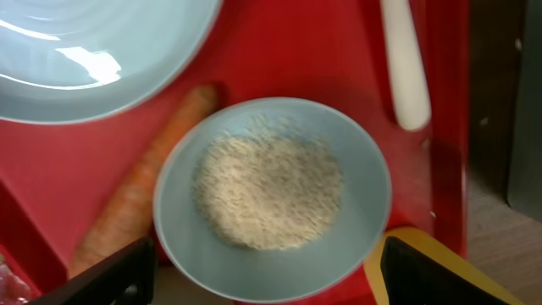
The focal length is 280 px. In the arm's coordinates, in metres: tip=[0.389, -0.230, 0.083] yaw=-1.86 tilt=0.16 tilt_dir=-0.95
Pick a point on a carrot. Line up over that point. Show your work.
Carrot: pixel (123, 224)
Going straight down, the gripper lands at: (258, 172)
Offset right in the image: about -0.074 m
Offset up in the image: about -0.023 m
Image right, in the arm's axes = (cos(yaw), sin(yaw)) = (cos(-1.86), sin(-1.86)) = (-0.285, -0.958)
Image up, in the arm's axes = (-sin(yaw), cos(yaw)) = (0.958, -0.285)
Move = offset right * image right + offset up * image up = -0.074 * (-0.285, -0.958) + (-0.023) * (0.958, -0.285) = (-0.001, 0.077) m
Target = tip + move = (0.389, -0.230) + (-0.001, 0.077) = (0.388, -0.153) m
Distance to move = sqrt((-0.001)^2 + 0.077^2) = 0.077 m
Lined up already (within 0.02 m)? 0.077 >= 0.02, so no
